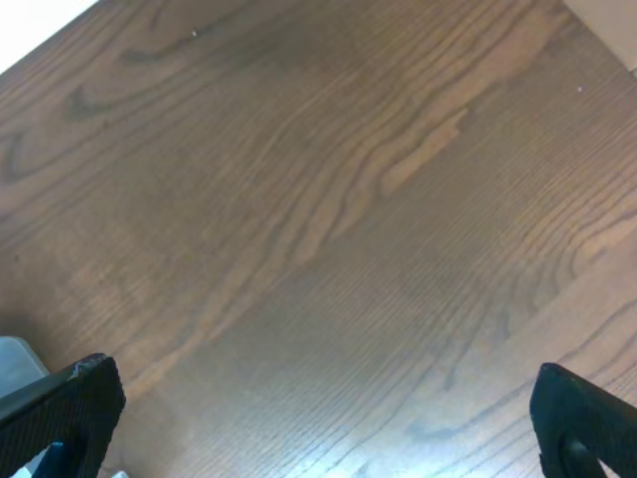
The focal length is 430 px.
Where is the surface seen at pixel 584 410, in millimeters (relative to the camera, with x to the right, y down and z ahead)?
(47, 30, 75)

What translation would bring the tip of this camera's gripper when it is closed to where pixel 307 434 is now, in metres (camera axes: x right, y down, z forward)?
(-0.010, 0.148, 0.306)

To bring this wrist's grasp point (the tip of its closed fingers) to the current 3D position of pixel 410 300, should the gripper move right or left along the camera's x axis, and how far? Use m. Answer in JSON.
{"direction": "right", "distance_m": 0.088}

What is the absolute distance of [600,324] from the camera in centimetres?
40.4

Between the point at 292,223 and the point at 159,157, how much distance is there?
0.150m

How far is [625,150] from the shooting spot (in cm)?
42.1

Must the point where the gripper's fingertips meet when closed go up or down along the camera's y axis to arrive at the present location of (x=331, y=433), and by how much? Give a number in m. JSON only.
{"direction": "down", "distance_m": 0.146}

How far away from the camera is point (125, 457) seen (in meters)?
0.402

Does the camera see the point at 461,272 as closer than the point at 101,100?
Yes

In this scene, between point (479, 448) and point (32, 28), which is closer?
point (479, 448)

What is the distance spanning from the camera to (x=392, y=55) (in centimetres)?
43.6

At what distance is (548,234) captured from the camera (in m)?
0.414

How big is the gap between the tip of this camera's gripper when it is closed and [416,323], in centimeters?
33.0

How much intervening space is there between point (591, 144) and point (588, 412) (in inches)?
17.02

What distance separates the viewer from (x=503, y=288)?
1.344ft

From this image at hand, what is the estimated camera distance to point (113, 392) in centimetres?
9.7

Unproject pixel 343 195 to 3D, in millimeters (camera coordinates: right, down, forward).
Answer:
(24, -42, 423)

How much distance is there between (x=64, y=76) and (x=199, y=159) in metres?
0.171

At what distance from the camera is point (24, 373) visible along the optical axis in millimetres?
386

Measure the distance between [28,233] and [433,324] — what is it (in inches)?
16.04

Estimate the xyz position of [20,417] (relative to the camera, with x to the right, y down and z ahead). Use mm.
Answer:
(-49, 29, 70)

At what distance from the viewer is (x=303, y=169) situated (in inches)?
16.78

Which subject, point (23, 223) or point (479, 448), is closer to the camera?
point (479, 448)

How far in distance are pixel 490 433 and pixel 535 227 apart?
199mm

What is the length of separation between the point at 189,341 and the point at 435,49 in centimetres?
38.0
